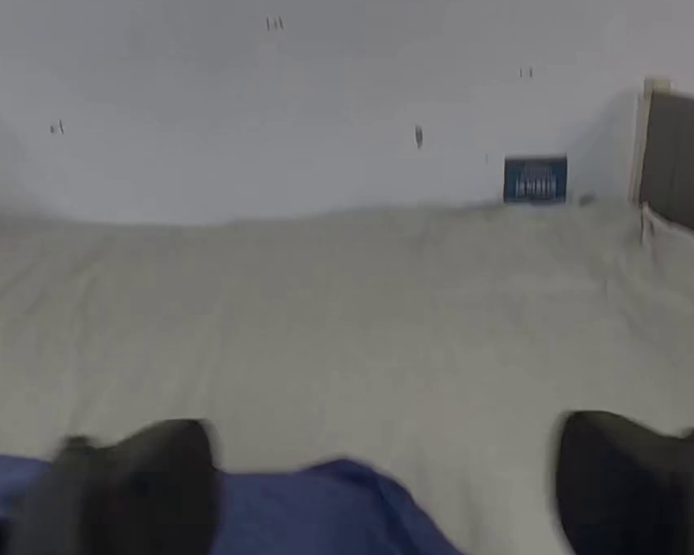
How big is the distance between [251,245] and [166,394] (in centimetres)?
47.5

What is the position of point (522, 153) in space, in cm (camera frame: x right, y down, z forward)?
(44.7, -30.9, 109.1)

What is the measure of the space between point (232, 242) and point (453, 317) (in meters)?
0.532

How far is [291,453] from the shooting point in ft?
1.543

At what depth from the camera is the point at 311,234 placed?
100.9 centimetres

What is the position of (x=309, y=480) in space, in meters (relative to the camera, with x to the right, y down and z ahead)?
(-0.038, 0.194, 0.420)

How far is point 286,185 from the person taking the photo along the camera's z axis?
3.732ft

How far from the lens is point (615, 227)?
2.895 ft

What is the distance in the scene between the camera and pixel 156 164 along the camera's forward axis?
3.665ft

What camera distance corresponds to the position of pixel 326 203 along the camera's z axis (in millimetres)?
1157

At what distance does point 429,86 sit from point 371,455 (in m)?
0.866

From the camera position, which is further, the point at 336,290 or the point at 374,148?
the point at 374,148

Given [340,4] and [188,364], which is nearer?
[188,364]

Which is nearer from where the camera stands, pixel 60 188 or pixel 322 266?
pixel 322 266

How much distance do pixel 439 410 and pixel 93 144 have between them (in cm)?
109.5

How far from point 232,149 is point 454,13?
0.633 meters

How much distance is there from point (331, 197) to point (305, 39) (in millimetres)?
394

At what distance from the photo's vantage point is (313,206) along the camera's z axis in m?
1.161

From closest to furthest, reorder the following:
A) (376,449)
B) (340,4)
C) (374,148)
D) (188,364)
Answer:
(376,449) < (188,364) < (340,4) < (374,148)

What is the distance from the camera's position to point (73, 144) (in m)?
1.097

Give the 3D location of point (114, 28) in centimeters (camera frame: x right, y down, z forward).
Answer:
(-60.0, -59.6, 95.9)

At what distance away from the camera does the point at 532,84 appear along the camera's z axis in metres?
1.010

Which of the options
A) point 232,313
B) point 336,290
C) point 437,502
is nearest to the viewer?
point 437,502
